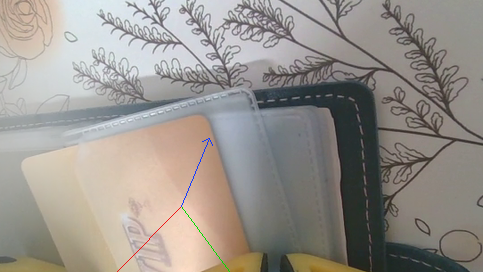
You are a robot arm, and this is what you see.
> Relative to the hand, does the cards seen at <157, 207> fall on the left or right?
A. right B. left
B
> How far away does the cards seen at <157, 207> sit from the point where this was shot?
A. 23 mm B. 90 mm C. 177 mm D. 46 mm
B
